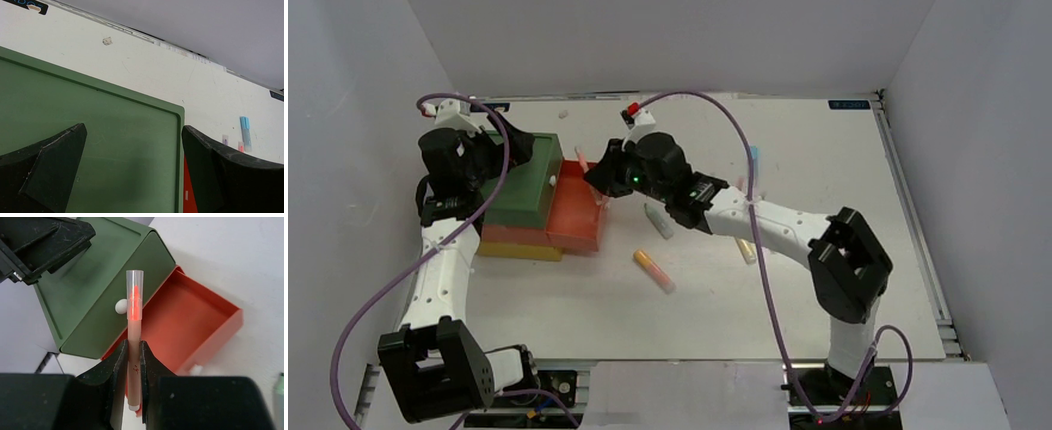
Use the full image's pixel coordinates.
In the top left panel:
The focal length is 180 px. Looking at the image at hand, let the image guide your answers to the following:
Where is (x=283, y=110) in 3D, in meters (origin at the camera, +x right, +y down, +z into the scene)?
(0.600, 0.017, 0.757)

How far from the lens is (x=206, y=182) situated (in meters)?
0.095

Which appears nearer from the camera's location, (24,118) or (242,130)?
(24,118)

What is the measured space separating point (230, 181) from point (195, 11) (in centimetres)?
52.3

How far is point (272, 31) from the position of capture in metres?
0.543

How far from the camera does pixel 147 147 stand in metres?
0.173

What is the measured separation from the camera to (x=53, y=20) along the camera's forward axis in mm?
419

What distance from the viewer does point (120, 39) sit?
48.9 centimetres

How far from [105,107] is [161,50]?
1.418ft

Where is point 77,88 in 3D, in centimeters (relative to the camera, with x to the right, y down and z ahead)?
(-5.8, -1.6, 16.0)

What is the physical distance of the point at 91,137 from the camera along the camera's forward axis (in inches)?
5.99

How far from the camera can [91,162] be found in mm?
146

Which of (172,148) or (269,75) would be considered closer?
(172,148)

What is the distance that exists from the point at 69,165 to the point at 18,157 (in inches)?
1.76

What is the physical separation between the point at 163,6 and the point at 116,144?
44.6 cm

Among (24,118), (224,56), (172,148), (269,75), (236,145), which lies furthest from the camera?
(269,75)

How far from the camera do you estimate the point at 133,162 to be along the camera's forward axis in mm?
162

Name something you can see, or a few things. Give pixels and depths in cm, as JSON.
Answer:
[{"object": "blue highlighter", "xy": [245, 138], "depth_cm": 57.8}]
